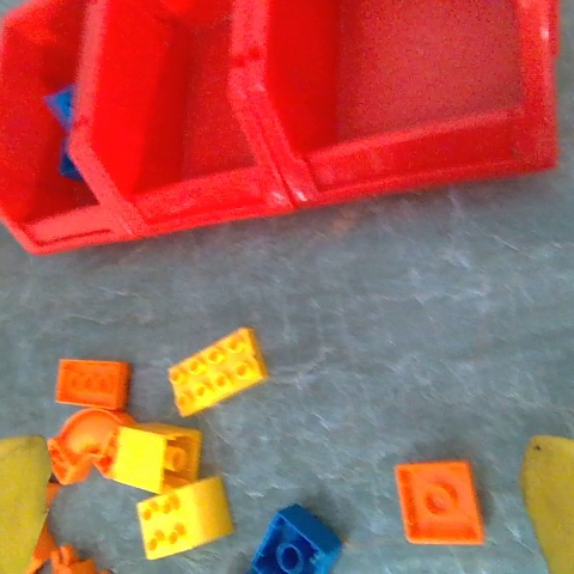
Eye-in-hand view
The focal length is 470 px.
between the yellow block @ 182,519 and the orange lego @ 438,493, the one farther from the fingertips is the yellow block.
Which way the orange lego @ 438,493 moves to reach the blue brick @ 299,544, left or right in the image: left.
